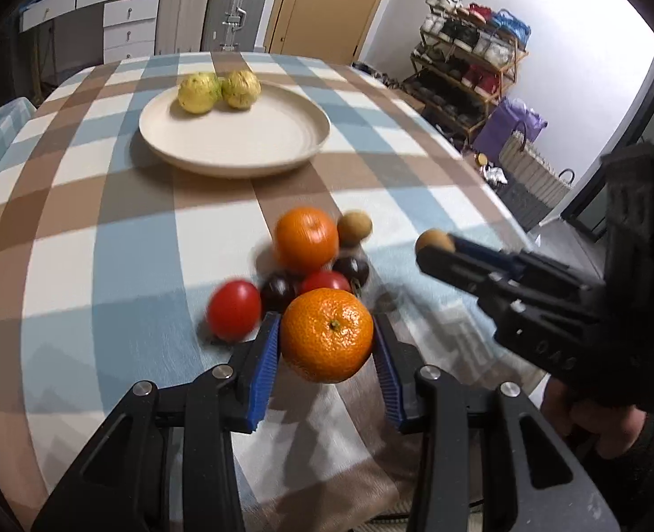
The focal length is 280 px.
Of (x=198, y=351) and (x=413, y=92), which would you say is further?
(x=413, y=92)

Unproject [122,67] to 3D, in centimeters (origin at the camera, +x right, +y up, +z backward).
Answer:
(-38.7, 36.3, -30.2)

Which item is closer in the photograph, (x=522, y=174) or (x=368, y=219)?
(x=368, y=219)

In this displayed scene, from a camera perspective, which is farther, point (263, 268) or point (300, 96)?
point (300, 96)

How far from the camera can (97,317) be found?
12.0 cm

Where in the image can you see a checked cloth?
(88,219)

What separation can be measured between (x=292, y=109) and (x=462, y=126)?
1.475 metres

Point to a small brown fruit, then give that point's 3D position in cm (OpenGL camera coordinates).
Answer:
(355, 228), at (2.0, 2.7, -19.6)

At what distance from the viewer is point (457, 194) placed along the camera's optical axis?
1.040 feet

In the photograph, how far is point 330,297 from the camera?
0.113 metres

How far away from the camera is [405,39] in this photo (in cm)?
167.0

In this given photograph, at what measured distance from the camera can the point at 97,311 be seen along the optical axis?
0.400 feet

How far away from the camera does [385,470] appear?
0.124 meters

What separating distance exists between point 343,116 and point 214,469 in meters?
0.400

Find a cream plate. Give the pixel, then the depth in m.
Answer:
(244, 142), 0.242 m

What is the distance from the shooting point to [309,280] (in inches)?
6.04

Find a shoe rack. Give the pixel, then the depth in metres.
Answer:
(468, 66), 1.172 metres

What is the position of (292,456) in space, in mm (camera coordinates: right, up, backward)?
(-18, -100, -118)

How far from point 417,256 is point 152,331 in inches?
6.42

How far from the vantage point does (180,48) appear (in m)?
1.091

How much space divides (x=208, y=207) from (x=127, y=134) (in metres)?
0.155
